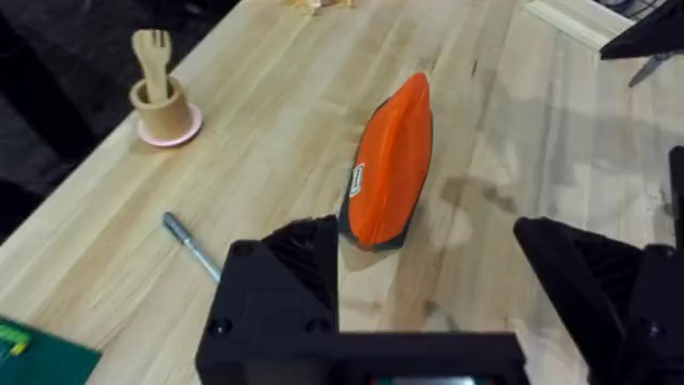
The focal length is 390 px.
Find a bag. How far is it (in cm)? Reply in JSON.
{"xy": [390, 160], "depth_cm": 38.2}
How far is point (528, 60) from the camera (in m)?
0.618
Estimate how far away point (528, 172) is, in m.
0.497
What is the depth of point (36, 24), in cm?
199.3
